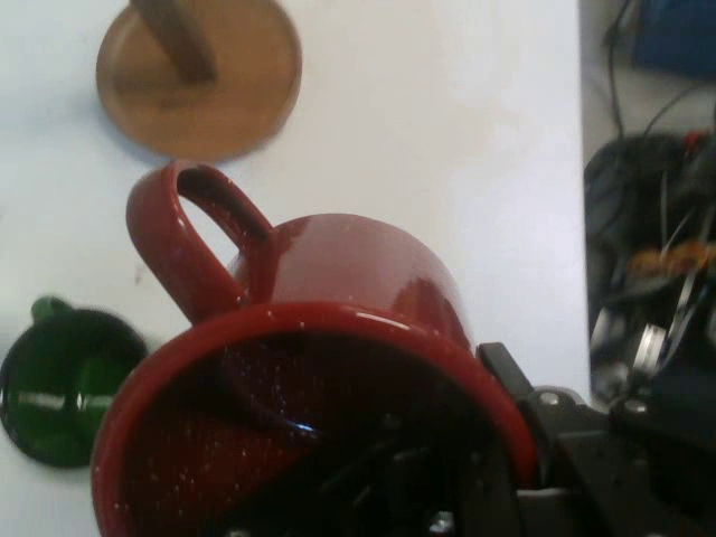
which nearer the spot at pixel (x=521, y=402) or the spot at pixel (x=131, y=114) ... The spot at pixel (x=521, y=402).
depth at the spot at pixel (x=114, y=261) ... 19.0 inches.
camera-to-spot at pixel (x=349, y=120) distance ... 19.4 inches.
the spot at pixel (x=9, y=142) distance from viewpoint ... 20.0 inches.
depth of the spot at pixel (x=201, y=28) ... 19.9 inches.
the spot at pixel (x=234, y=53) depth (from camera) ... 19.7 inches.
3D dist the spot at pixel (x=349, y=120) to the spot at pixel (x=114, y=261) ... 7.7 inches.
